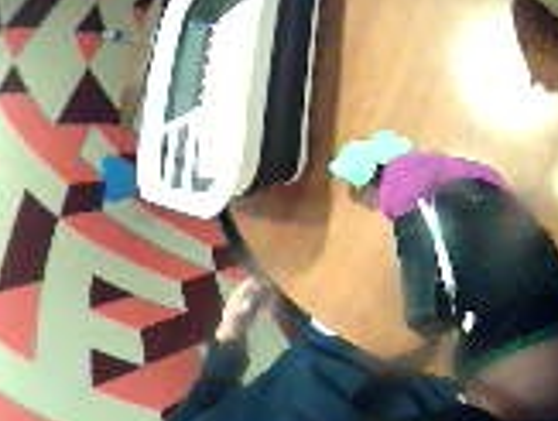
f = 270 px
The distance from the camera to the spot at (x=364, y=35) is 238 mm.
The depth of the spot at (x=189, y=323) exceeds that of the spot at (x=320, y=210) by 1188 mm.
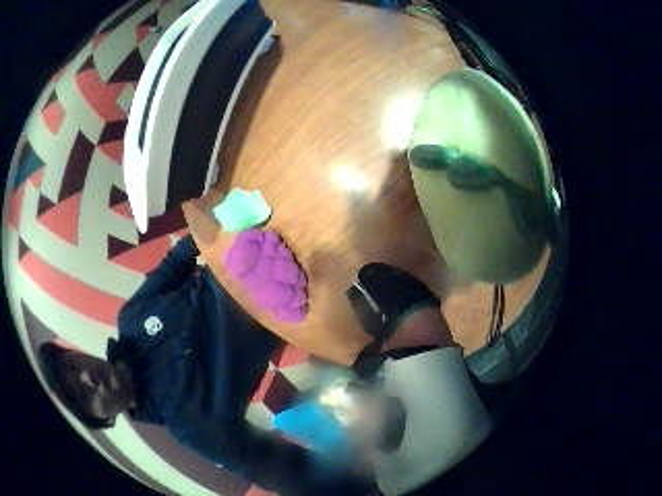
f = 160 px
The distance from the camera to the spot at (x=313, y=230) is 174 mm.
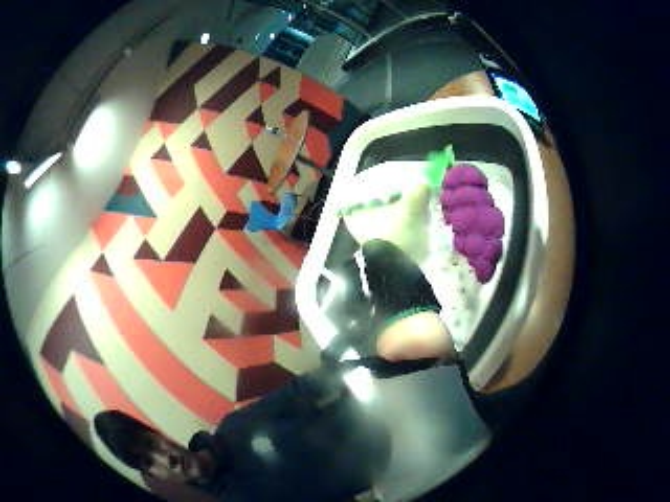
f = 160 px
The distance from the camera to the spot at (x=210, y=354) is 897 mm.
